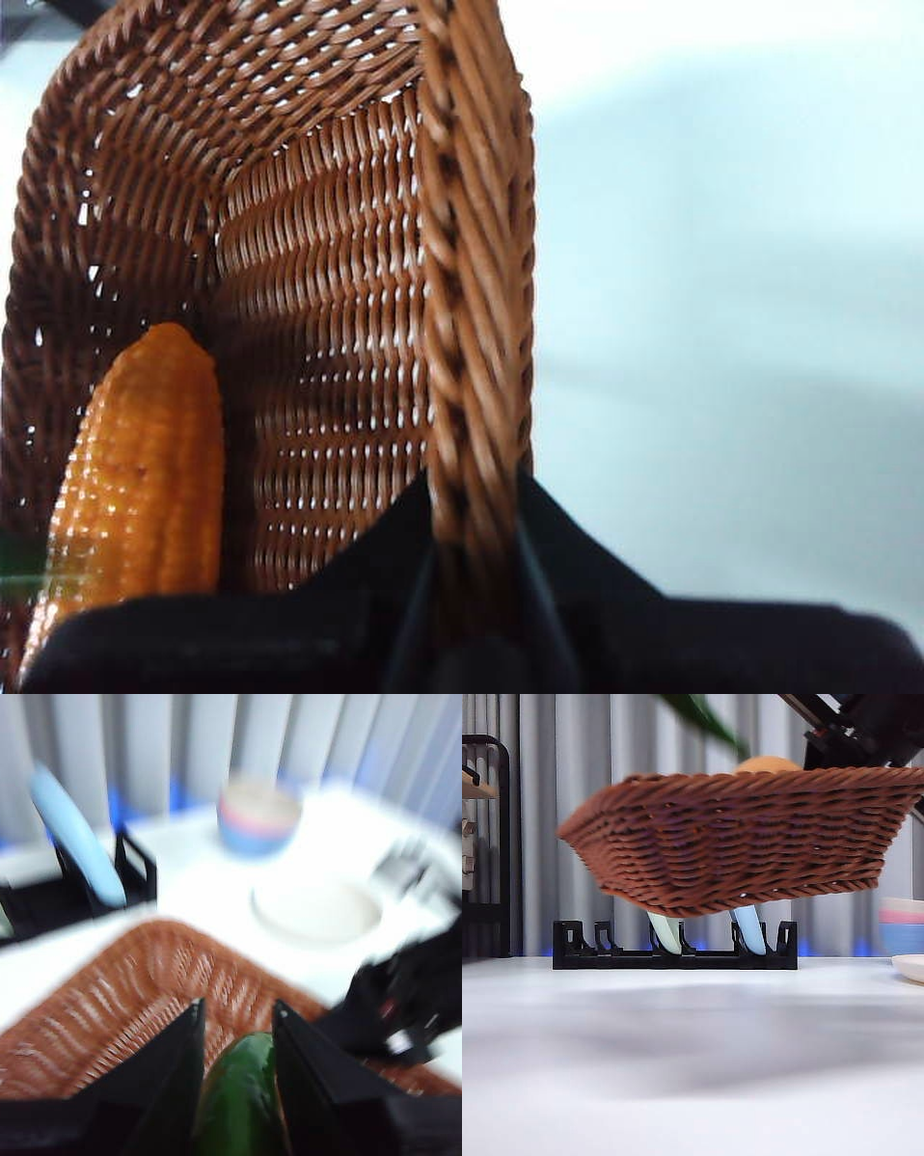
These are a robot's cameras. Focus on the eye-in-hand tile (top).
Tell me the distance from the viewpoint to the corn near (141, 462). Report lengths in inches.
7.1 inches from the camera.
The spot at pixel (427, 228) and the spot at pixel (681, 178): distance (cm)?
Somewhere around 22.3 centimeters.
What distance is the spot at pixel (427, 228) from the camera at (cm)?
It's about 10.7 centimeters away.
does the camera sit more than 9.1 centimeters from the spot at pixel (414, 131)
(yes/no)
Yes.
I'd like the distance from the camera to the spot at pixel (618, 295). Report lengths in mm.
The camera is 296 millimeters from the spot at pixel (618, 295).
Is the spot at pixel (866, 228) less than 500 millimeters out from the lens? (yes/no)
Yes.
